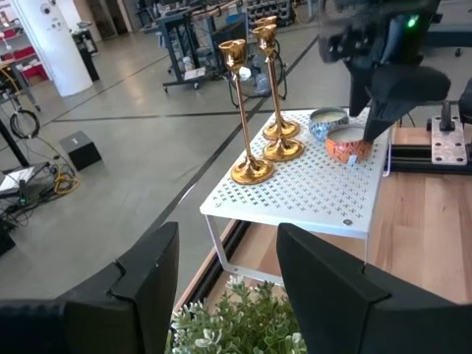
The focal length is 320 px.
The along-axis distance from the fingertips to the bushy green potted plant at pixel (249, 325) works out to 11.4 centimeters.
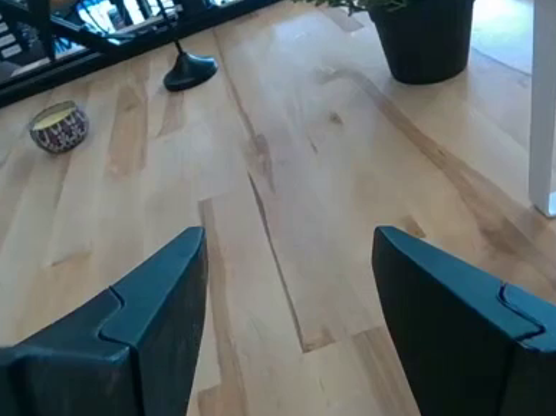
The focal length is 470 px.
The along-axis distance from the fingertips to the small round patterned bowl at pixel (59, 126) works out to 38.5 centimeters.
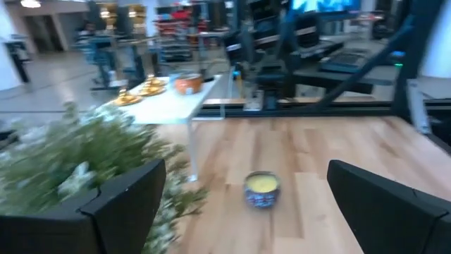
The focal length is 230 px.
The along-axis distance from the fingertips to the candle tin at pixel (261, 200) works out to 23.0 centimeters.
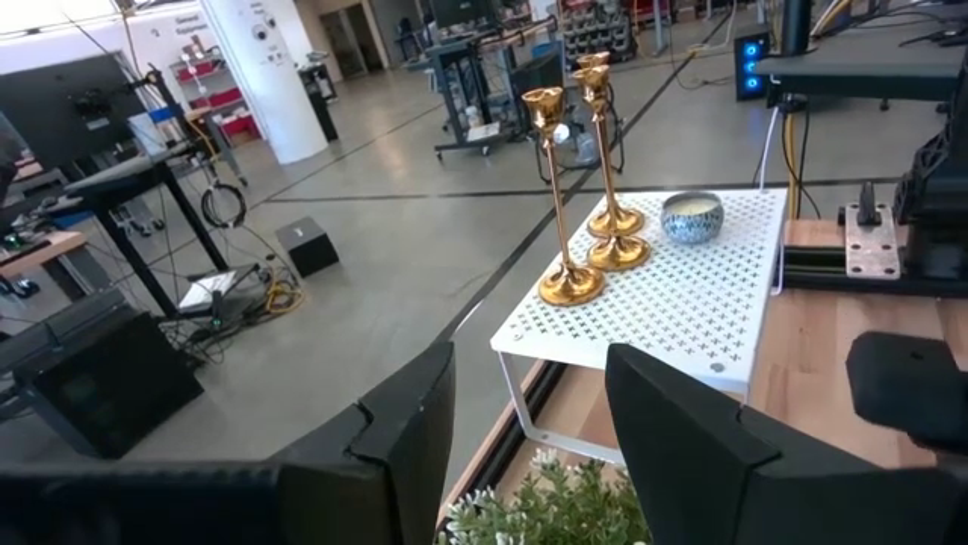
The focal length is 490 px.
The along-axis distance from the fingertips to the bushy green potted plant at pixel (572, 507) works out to 11.9 centimeters.
